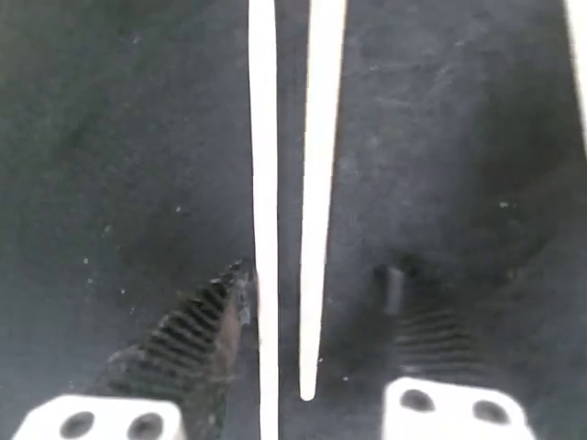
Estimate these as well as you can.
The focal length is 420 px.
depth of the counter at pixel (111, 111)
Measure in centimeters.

About 10.1 centimeters

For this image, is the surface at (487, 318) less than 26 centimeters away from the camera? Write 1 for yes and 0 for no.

1

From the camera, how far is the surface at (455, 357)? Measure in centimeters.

About 8.7 centimeters

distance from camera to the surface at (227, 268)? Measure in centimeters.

About 11.8 centimeters

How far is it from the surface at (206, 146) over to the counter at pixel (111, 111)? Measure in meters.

About 0.024 meters

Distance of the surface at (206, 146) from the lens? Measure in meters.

About 0.105 meters

